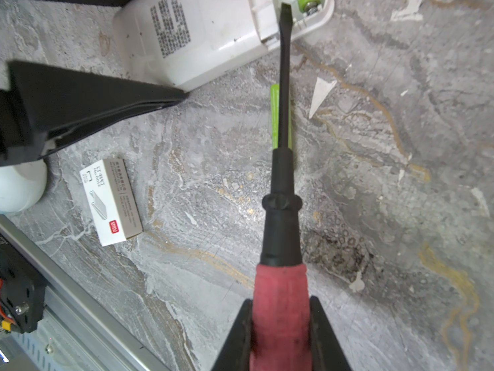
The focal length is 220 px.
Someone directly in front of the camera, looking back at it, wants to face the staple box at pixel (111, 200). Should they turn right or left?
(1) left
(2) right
(2)
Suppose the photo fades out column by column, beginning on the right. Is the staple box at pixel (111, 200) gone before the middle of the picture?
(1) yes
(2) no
(2)
